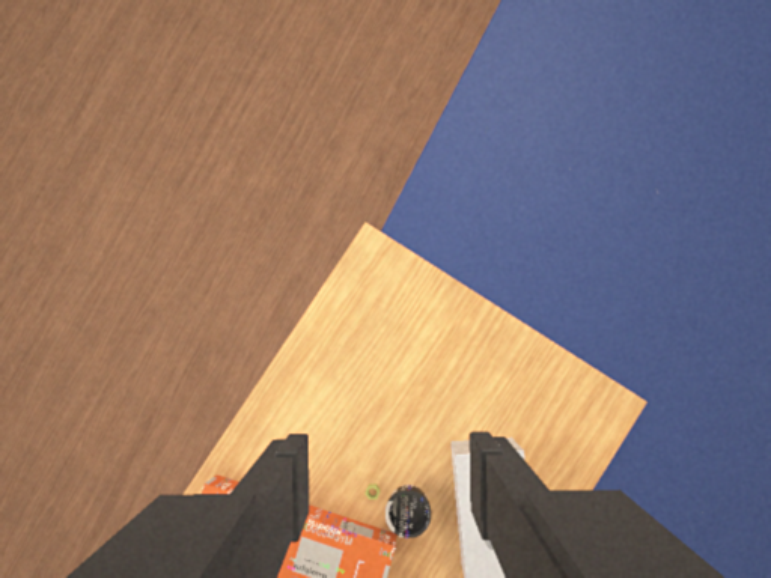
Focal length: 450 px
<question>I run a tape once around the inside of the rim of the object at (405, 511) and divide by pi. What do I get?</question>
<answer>1.4 in</answer>
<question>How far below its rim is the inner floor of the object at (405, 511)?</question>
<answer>0.8 in</answer>
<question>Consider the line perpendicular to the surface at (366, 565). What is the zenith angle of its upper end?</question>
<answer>0°</answer>
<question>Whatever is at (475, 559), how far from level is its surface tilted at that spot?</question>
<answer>0°</answer>
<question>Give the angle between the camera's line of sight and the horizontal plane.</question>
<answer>83°</answer>
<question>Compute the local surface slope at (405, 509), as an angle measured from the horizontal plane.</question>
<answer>0°</answer>
